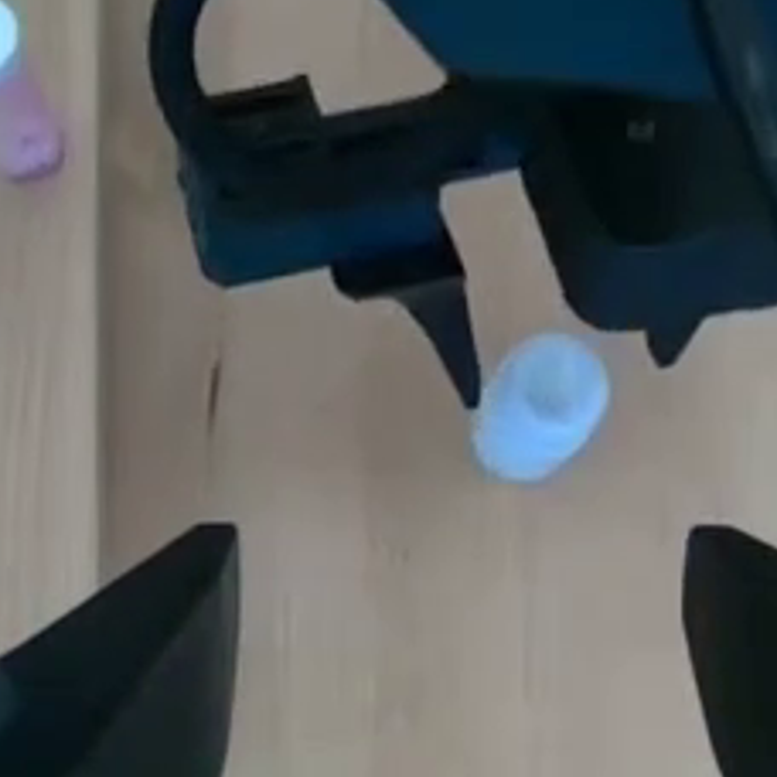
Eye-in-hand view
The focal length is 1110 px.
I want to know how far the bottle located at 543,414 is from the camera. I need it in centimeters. The camera is 31.7cm from the bottle located at 543,414.
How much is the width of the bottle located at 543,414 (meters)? Just about 0.037m.
